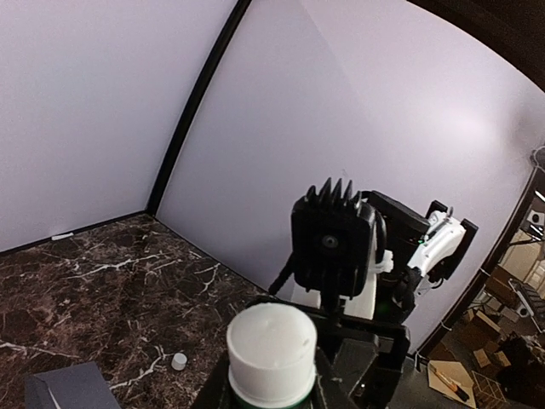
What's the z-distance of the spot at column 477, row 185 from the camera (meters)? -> 0.655
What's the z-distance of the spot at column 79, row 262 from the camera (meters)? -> 0.545
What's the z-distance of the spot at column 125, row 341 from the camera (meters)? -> 0.440
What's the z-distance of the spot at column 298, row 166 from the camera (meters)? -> 0.807
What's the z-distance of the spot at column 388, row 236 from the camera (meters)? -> 0.204
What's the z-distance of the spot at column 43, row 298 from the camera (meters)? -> 0.408
